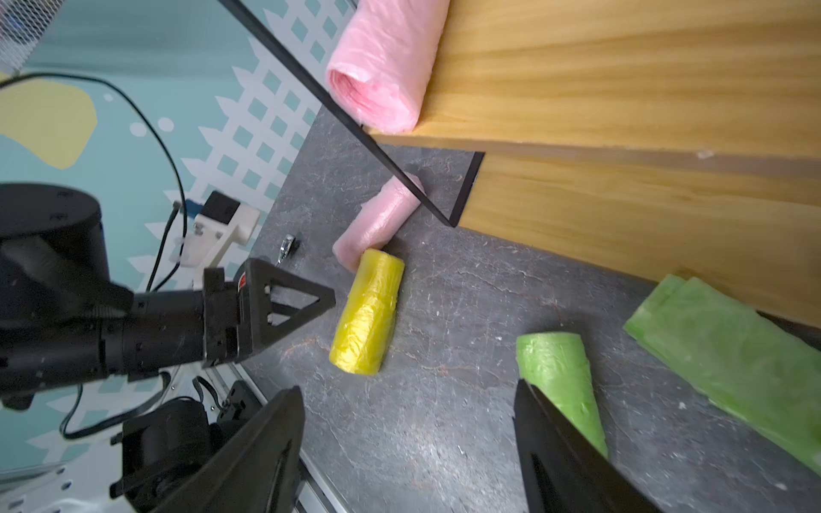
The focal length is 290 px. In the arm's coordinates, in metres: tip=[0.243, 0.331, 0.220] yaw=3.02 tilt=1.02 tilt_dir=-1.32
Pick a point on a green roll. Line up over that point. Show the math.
Green roll: pixel (555, 369)
Going straight down, the gripper lands at: (525, 403)
Error right in the picture ≈ 0.033 m
Error up in the picture ≈ 0.022 m
Picture right, in the arm's axes = (cos(yaw), sin(yaw)) = (cos(3.02), sin(3.02)) = (-0.993, 0.121)
Picture up, in the arm's axes = (-sin(yaw), cos(yaw)) = (-0.121, -0.993)
Move = error right × picture right + error up × picture up = 0.033 × (-0.993, 0.121) + 0.022 × (-0.121, -0.993) = (-0.035, -0.018) m
Target = tip + move = (0.243, 0.331) + (-0.035, -0.018) = (0.208, 0.313) m
Length of the move = √((-0.035)² + (-0.018)²) = 0.039 m
Already lined up (within 0.02 m)? 0.039 ≥ 0.02, so no
